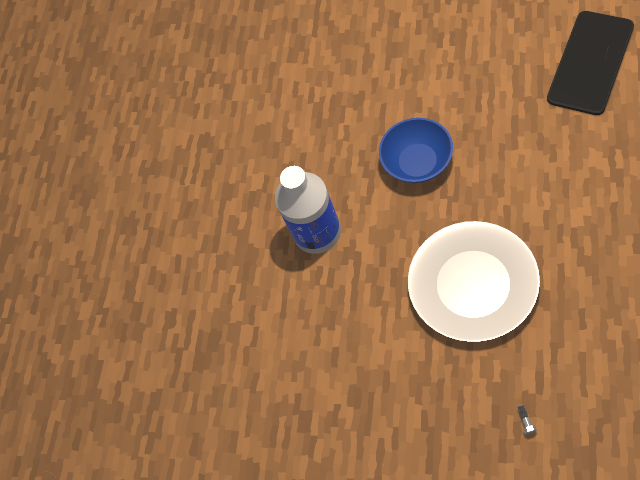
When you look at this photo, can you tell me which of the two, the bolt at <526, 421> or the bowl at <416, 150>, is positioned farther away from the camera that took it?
bowl

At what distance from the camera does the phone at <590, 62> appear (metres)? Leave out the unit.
1.152

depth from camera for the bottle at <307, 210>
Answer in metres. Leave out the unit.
1.023

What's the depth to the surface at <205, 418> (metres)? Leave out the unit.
1.053

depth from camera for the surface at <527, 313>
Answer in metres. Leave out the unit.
1.014

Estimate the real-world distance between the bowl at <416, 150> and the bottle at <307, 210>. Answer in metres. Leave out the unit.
0.209

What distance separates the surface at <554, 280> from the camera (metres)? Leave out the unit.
1.042

